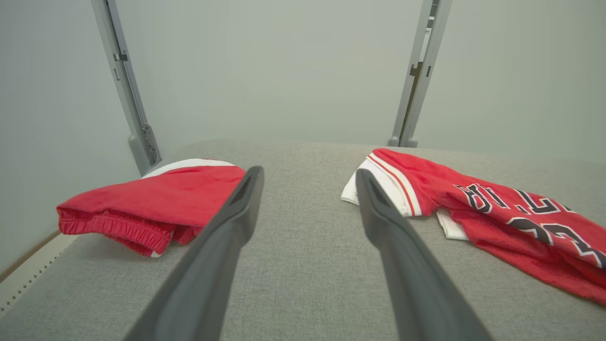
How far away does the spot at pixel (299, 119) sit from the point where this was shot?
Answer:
It's 87.4 cm away.
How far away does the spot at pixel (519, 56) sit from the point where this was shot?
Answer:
It's 71.3 cm away.
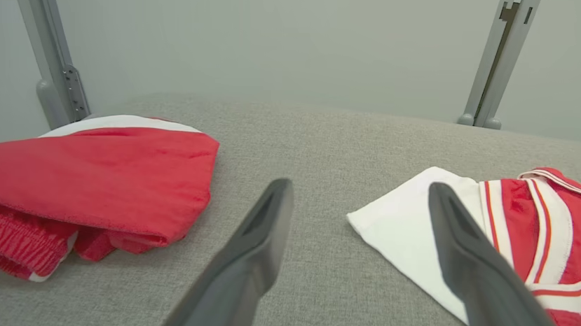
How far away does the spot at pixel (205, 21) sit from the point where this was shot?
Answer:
It's 80.6 cm away.
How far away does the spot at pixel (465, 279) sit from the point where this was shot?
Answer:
It's 7.3 cm away.
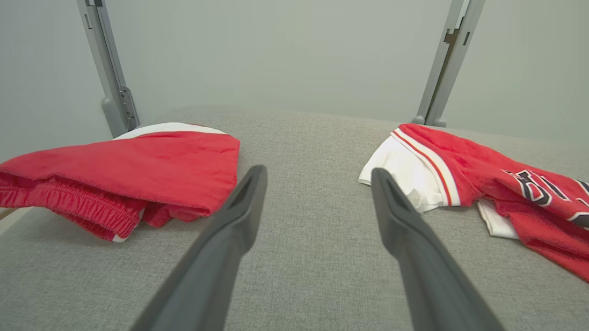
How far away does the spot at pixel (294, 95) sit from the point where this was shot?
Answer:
It's 83.9 cm away.
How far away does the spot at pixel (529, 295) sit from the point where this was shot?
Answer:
It's 19.9 cm away.
